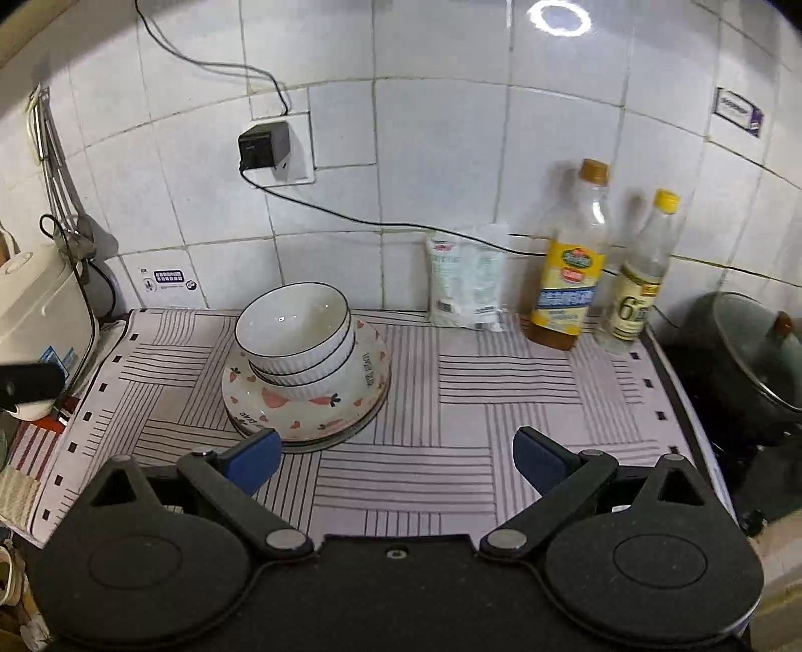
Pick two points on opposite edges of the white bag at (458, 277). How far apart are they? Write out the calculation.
Actual size ≈ 9.6 cm
Opposite edges: (430, 279), (505, 276)
Size in the image = √((505 - 430)² + (279 - 276)²) = 75 px
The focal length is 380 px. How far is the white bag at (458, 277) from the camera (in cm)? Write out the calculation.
Distance = focal length · actual size / size in the image = 380 · 9.6 / 75 = 48.6 cm
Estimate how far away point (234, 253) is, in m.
0.500
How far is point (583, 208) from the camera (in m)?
0.369
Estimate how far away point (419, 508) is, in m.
0.335
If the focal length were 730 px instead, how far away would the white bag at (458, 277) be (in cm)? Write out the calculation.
Distance = focal length · actual size / size in the image = 730 · 9.6 / 75 = 93.4 cm
